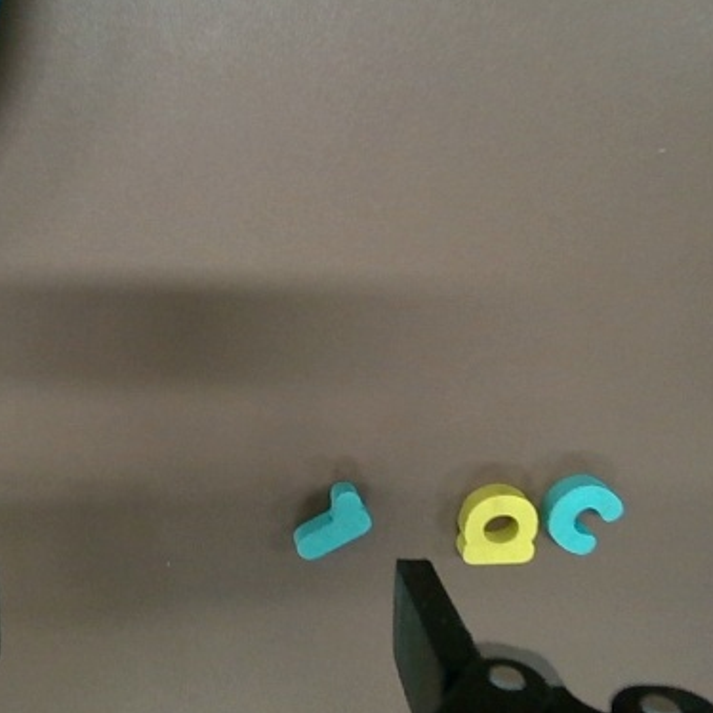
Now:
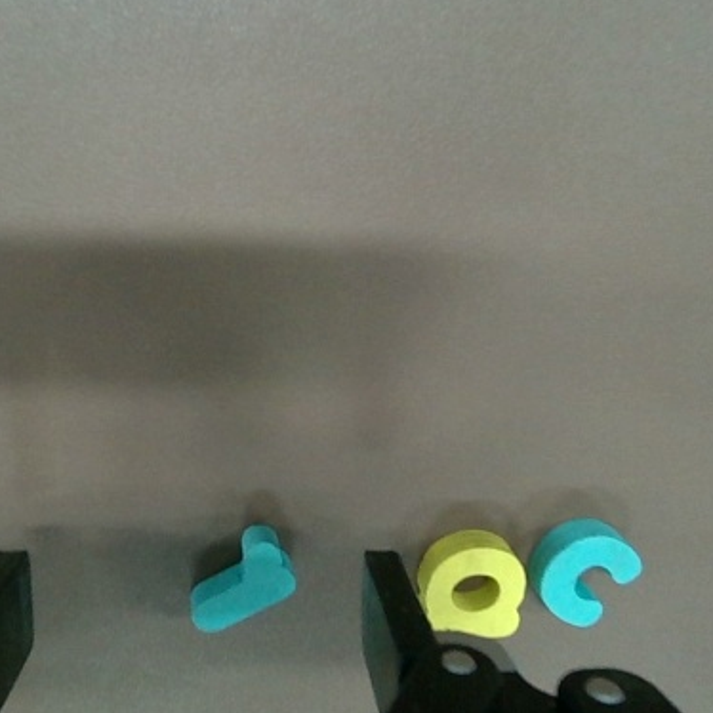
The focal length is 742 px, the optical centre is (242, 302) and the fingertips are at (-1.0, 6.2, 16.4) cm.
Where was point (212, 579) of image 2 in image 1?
[310, 521]
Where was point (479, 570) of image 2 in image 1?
[503, 512]
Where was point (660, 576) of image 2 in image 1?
[637, 516]
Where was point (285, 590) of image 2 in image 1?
[364, 527]
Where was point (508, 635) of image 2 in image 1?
[526, 562]
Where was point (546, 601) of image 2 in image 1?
[553, 535]
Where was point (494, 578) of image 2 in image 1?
[514, 518]
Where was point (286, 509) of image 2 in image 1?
[363, 470]
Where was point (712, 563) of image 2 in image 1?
[677, 507]
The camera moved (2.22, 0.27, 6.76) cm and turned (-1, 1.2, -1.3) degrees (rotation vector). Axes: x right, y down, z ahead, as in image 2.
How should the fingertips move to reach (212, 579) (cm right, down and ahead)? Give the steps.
Match in image 1: (310, 521)
Lens distortion: small
Without the rotation = (310, 521) rotated by (1, -1.2, 1.3) degrees = (289, 508)
Parallax in x = 289 − 212 = 77 px
Pixels from centre = 289 − 242 = 47 px
Depth = (focal length × move right − pixels from centre × move ahead) ÷ parallax = (742 × 2.22 − 47 × 6.76) ÷ 77 = (1647.24 − 317.72) ÷ 77 = 1329.52 ÷ 77 = 17.3 cm
Right of the camera = (x − centre x) × depth ÷ focal length = (212 − 242) × 17.3 ÷ 742 = -0.7 cm
Down from the camera = (y − centre y) × depth ÷ focal length = (579 − 302) × 17.3 ÷ 742 = 6.5 cm
From the fingertips = (right, down, depth) − fingertips = (-0.7, 6.5, 17.3) − (-1.0, 6.2, 16.4) = (0.3, 0.3, 0.9) cm
Between the fingers? maybe
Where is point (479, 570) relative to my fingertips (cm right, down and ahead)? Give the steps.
Match in image 1: (503, 512)
Lens distortion: small
Without the rotation = (503, 512) rotated by (1, -1.2, 1.3) degrees = (480, 502)
Parallax in y = 502 − 570 = -68 px
Pixels from centre = 502 − 302 = 200 px
Depth = (focal length × move down − pixels from centre × move ahead) ÷ parallax = (742 × 0.27 − 200 × 6.76) ÷ (-68) = (200.34 − 1352) ÷ (-68) = -1151.66 ÷ (-68) = 16.9 cm
Right of the camera = (x − centre x) × depth ÷ focal length = (479 − 242) × 16.9 ÷ 742 = 5.4 cm
Down from the camera = (y − centre y) × depth ÷ focal length = (570 − 302) × 16.9 ÷ 742 = 6.1 cm
From the fingertips = (right, down, depth) − fingertips = (5.4, 6.1, 16.9) − (-1.0, 6.2, 16.4) = (6.4, -0.1, 0.5) cm
Between the fingers? no
